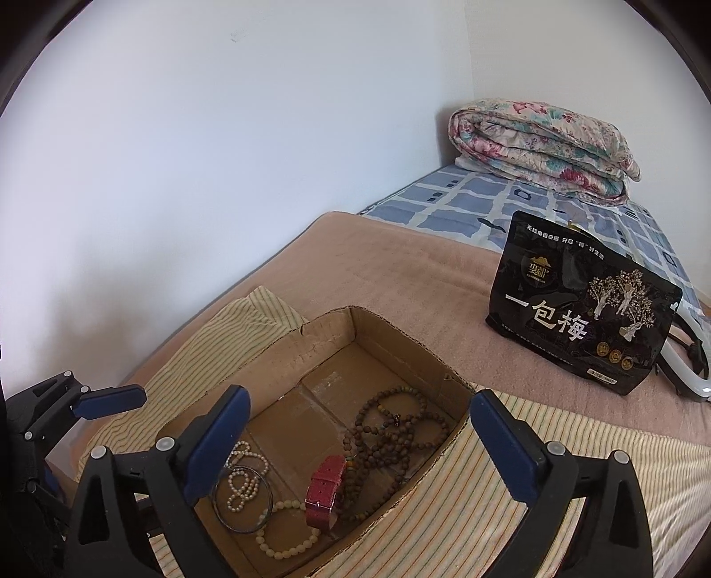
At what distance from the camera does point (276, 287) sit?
1.415ft

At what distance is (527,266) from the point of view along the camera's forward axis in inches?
10.31

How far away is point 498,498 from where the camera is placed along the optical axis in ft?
0.579

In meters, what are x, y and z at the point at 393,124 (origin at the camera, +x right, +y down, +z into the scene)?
(0.103, -0.524, 0.645)

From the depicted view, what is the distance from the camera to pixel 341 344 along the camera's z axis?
0.313 metres

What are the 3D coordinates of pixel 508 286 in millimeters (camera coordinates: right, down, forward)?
(175, -26, 282)

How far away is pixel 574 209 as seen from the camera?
2.030 feet

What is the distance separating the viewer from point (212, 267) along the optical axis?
42.2 cm

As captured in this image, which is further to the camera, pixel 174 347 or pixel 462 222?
pixel 462 222

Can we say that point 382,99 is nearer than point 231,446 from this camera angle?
No

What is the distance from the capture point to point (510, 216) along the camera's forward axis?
569 mm

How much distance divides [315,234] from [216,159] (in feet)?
0.827

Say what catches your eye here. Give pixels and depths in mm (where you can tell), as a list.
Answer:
- red watch (327, 494): 158 mm
- brown bead strings (391, 434)

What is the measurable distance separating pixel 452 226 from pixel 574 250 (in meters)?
0.350

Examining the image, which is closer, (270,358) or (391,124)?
(270,358)

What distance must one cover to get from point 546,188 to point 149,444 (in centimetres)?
123.0

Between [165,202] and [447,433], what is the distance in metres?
0.465

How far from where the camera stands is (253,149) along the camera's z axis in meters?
0.386
